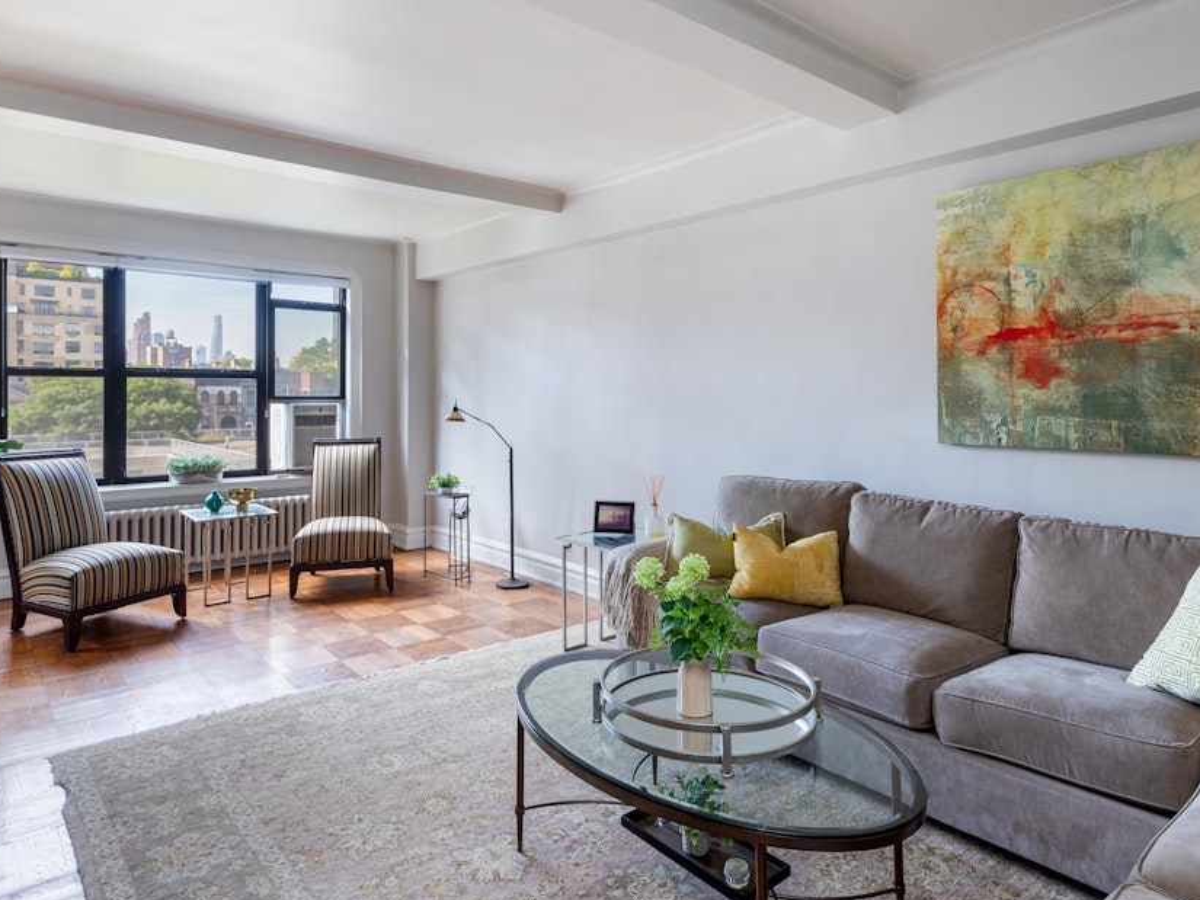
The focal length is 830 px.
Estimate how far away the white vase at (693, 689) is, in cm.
225.2
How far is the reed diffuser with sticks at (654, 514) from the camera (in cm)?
465.2
